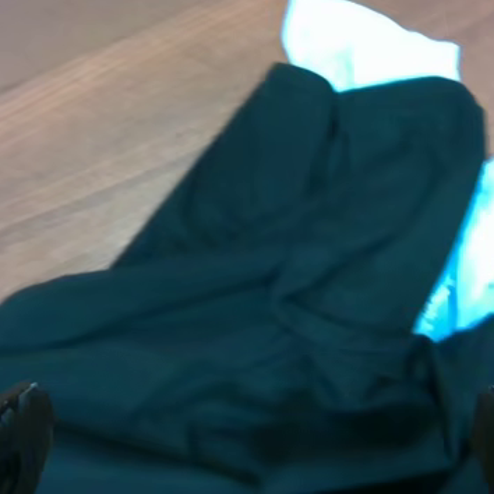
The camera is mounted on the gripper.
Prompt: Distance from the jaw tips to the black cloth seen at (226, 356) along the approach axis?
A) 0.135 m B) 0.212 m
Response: B)

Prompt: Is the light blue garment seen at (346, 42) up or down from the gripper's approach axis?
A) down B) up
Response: B)

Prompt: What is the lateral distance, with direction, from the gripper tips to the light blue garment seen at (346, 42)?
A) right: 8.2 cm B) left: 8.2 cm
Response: A)

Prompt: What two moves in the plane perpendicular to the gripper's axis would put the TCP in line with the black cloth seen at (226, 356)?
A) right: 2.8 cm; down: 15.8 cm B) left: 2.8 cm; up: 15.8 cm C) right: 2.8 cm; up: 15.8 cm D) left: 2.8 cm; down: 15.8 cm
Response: D)

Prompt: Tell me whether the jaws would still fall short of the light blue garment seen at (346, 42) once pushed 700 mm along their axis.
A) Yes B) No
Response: B)

